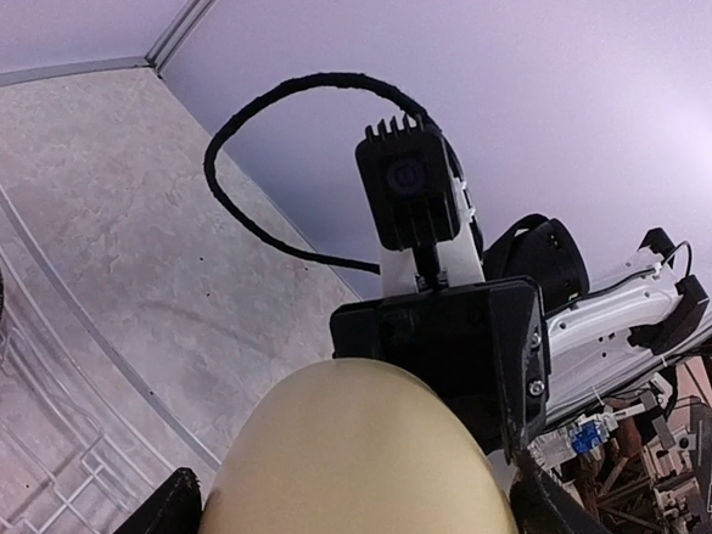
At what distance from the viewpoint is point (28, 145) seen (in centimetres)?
34.3

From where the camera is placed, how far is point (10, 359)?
240 mm

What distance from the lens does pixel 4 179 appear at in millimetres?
303

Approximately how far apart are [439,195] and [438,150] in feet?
0.059

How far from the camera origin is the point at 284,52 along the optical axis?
0.622 meters

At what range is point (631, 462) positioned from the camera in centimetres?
296.5

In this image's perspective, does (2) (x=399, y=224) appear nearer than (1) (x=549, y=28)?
Yes

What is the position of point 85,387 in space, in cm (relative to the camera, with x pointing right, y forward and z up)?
(-21.0, 28.0, -9.3)

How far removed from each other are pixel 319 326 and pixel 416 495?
50.9cm

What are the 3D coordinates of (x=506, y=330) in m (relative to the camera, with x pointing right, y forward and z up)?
(0.057, 0.156, -0.024)

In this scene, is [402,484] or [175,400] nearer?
[402,484]

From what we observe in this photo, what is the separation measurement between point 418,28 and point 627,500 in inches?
153.74

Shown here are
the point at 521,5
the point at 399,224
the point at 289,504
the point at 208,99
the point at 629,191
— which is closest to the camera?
the point at 289,504

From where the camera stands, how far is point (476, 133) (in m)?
0.607

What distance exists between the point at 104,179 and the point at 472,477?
468 mm

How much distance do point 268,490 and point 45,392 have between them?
28.9cm

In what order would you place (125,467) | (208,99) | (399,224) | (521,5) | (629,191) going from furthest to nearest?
1. (208,99)
2. (629,191)
3. (521,5)
4. (125,467)
5. (399,224)

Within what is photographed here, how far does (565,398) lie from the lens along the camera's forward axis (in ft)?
2.528

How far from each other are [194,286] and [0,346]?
0.722 ft

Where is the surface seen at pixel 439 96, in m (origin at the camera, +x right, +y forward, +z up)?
(0.125, 0.598, 0.253)

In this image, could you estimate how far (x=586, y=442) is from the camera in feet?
2.786

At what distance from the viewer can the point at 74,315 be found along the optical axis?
1.003 ft

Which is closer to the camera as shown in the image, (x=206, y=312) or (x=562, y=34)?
(x=206, y=312)
